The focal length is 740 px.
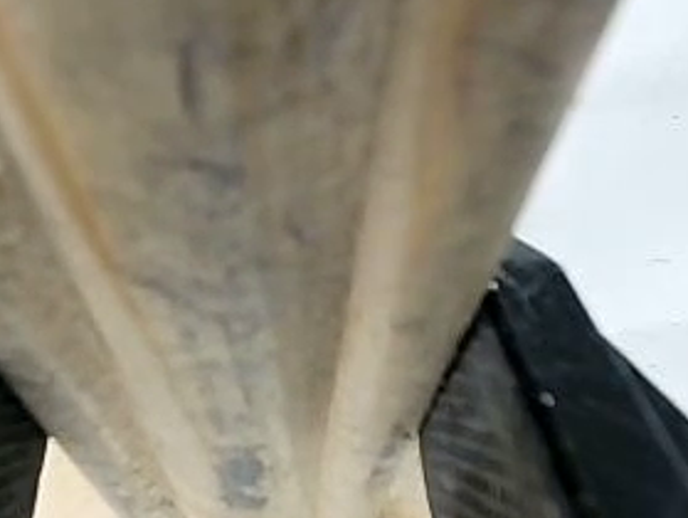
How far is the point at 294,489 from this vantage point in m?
0.084

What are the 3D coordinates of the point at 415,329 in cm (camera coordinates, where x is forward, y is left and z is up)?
(6.3, -0.6, -0.6)

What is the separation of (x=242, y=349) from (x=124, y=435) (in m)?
0.021

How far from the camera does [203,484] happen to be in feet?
0.263

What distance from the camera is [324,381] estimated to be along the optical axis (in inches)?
2.64

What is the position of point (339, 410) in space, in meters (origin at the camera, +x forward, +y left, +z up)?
(0.072, 0.001, -0.014)

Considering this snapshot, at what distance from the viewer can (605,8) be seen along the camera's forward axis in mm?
45

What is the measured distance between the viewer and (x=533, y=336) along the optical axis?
0.066 meters

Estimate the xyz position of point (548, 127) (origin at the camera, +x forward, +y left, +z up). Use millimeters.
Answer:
(52, -14, 9)

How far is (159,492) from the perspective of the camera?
8.4 cm

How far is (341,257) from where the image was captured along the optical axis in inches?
2.18

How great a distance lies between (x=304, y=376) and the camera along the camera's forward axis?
66mm

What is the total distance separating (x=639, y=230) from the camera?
20.0cm
